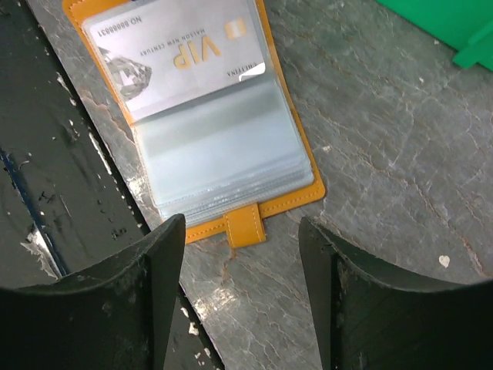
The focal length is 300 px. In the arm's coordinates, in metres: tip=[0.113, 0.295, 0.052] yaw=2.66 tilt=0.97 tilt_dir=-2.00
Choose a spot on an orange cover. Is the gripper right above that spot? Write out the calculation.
Orange cover: pixel (242, 225)
Where the gripper would land: (245, 219)
Error right in the picture: about -0.002 m
Error up in the picture: about -0.003 m
Picture right, in the arm's axes = (cos(yaw), sin(yaw)) = (cos(2.66), sin(2.66)) = (-0.886, 0.463)
Picture up, in the arm's axes = (-sin(yaw), cos(yaw)) = (-0.463, -0.886)
Move = error right * picture right + error up * picture up = -0.002 * (-0.886, 0.463) + (-0.003) * (-0.463, -0.886) = (0.003, 0.002) m
Target = tip + move = (0.113, 0.295) + (0.003, 0.002) = (0.116, 0.297) m
Distance to move = sqrt(0.003^2 + 0.002^2) = 0.004 m
Lined up (within 0.02 m)? 0.004 < 0.02, so yes
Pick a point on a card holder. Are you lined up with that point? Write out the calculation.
Card holder: pixel (226, 157)
Where the gripper would land: (245, 219)
Error right in the picture: about -0.011 m
Error up in the picture: about 0.038 m
Picture right, in the arm's axes = (cos(yaw), sin(yaw)) = (cos(2.66), sin(2.66)) = (-0.886, 0.463)
Picture up, in the arm's axes = (-sin(yaw), cos(yaw)) = (-0.463, -0.886)
Move = error right * picture right + error up * picture up = -0.011 * (-0.886, 0.463) + 0.038 * (-0.463, -0.886) = (-0.008, -0.039) m
Target = tip + move = (0.113, 0.295) + (-0.008, -0.039) = (0.105, 0.256) m
Distance to move = sqrt((-0.008)^2 + (-0.039)^2) = 0.040 m
Lined up (within 0.02 m)? 0.040 >= 0.02, so no
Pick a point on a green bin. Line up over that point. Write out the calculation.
Green bin: pixel (461, 23)
Where the gripper would land: (245, 219)
Error right in the picture: about 0.122 m
Error up in the picture: about 0.108 m
Picture right, in the arm's axes = (cos(yaw), sin(yaw)) = (cos(2.66), sin(2.66)) = (-0.886, 0.463)
Picture up, in the arm's axes = (-sin(yaw), cos(yaw)) = (-0.463, -0.886)
Move = error right * picture right + error up * picture up = 0.122 * (-0.886, 0.463) + 0.108 * (-0.463, -0.886) = (-0.158, -0.039) m
Target = tip + move = (0.113, 0.295) + (-0.158, -0.039) = (-0.045, 0.256) m
Distance to move = sqrt((-0.158)^2 + (-0.039)^2) = 0.163 m
Lined up before moving (within 0.02 m)? 0.163 >= 0.02, so no
